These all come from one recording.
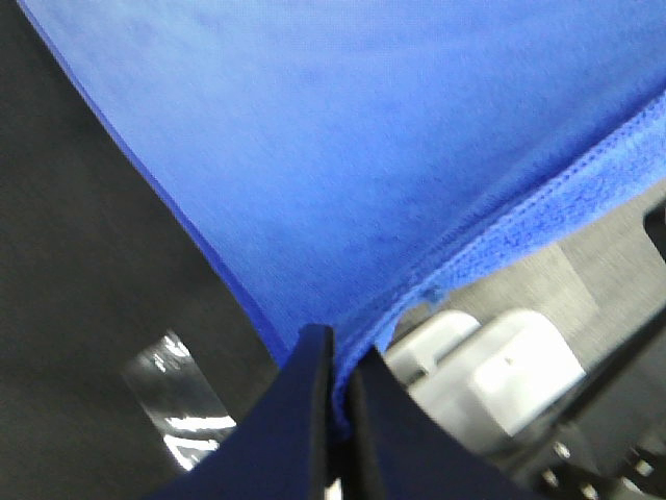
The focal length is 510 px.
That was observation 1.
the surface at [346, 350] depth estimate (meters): 0.102
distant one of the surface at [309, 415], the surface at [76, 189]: surface at [76, 189]
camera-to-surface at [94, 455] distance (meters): 0.359
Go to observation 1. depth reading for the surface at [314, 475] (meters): 0.063
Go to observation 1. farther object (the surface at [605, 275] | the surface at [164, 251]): surface at [605, 275]
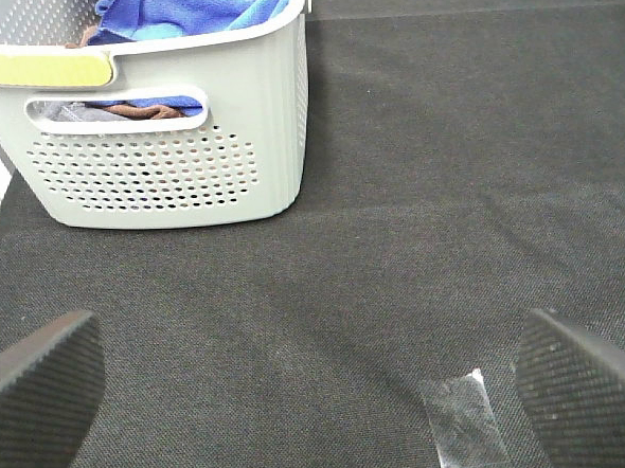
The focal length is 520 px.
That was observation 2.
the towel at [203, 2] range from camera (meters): 0.550
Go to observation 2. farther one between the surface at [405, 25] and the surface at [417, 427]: surface at [405, 25]
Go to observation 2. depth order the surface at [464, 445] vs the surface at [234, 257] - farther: surface at [234, 257]
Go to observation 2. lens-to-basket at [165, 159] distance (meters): 0.393
